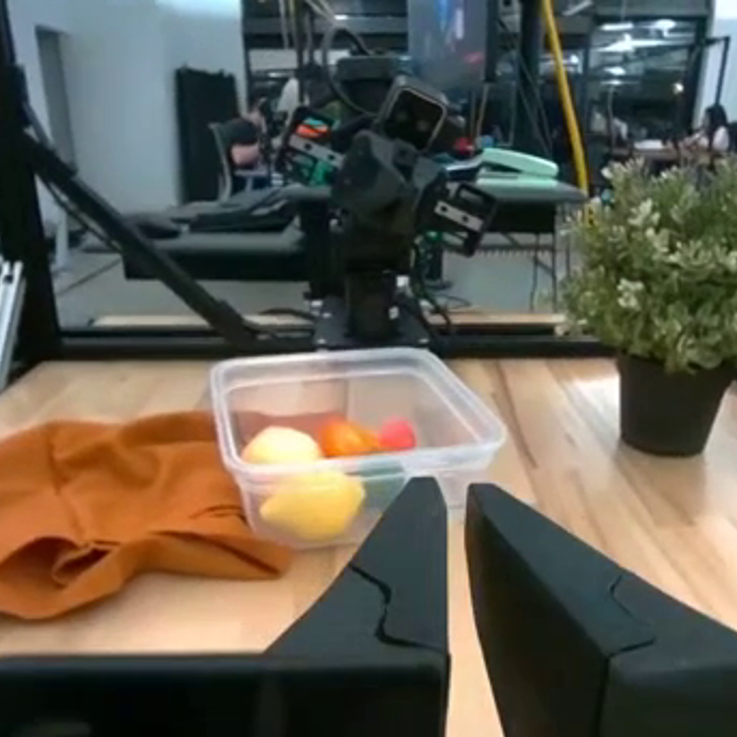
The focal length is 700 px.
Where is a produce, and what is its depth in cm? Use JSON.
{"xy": [280, 448], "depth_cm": 43.4}
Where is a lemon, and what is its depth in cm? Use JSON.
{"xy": [314, 506], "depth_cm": 39.2}
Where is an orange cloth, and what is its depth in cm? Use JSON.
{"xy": [80, 506], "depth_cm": 43.4}
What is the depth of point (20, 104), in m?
0.65
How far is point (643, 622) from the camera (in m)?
0.06
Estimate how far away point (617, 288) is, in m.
0.47
